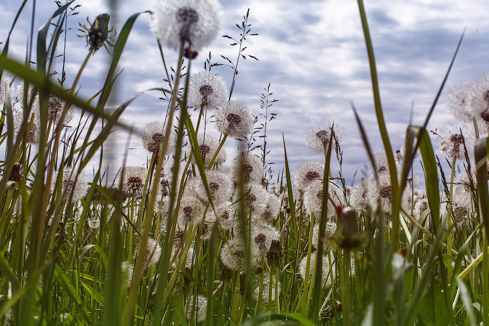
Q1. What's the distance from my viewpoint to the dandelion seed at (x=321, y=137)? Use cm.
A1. 50.7 centimeters

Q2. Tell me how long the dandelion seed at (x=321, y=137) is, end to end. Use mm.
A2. 46 millimeters

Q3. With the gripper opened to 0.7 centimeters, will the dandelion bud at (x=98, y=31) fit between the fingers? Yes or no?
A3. no

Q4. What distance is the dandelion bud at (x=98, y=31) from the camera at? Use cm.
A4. 25.8 centimeters

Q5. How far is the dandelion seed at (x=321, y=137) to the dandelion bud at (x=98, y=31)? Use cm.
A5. 30.5 centimeters

